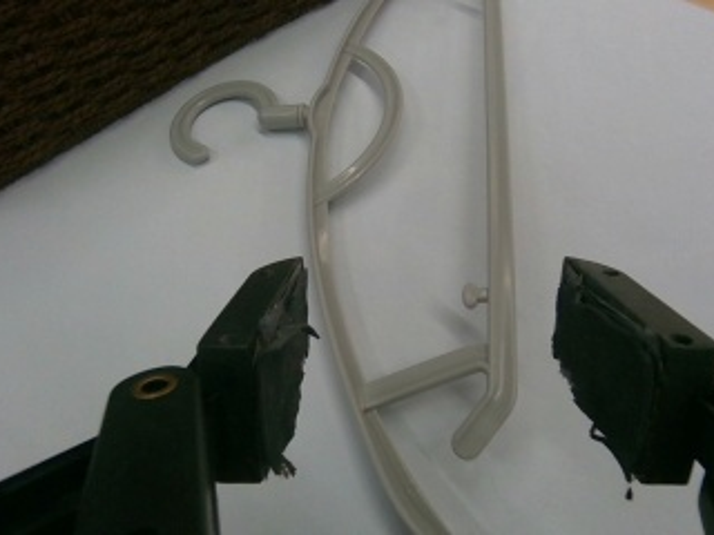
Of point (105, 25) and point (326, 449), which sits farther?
point (105, 25)

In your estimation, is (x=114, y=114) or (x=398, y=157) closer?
(x=398, y=157)

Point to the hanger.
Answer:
(496, 224)

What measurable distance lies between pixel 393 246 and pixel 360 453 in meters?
0.09

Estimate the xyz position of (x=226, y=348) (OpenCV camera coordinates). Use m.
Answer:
(-0.019, 0.012, 0.072)

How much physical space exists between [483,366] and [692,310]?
0.316 feet

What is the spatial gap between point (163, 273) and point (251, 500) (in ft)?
0.37

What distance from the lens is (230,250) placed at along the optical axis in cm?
24.0

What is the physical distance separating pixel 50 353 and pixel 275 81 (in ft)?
0.62

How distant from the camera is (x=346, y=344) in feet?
0.68

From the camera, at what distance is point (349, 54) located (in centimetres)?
30.0

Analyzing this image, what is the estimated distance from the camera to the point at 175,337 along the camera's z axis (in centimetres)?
22.0

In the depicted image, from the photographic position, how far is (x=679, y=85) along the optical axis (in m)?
0.26

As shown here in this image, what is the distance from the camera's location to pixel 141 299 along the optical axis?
0.23 meters

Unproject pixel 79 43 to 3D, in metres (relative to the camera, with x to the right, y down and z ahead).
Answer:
(-0.139, -0.113, 0.252)

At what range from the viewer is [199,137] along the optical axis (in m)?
0.28

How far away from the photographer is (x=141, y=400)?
67 mm
